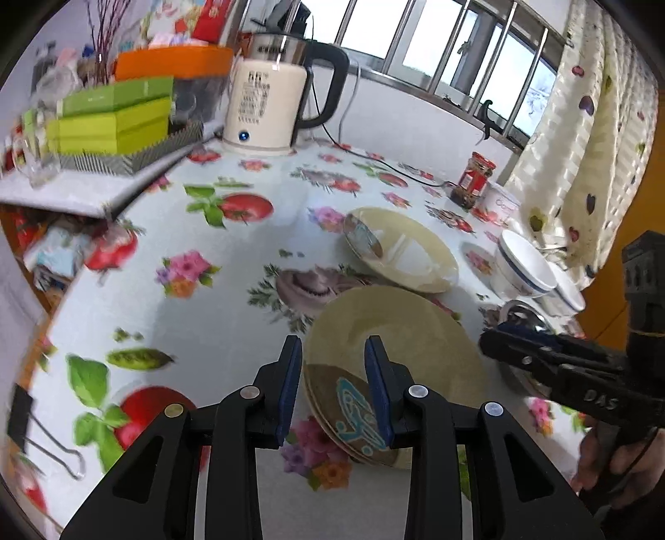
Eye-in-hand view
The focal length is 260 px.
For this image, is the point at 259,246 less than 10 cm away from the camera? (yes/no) No.
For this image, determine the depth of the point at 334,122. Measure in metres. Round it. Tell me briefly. The point at 334,122 is at a depth of 0.60 m.
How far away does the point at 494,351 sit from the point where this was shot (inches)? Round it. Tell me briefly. The distance between the lens and the point at 494,351 is 5 in.
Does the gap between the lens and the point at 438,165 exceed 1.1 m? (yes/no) No.
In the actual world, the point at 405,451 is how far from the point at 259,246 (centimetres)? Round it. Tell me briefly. The distance from the point at 405,451 to the point at 259,246 is 22 cm.
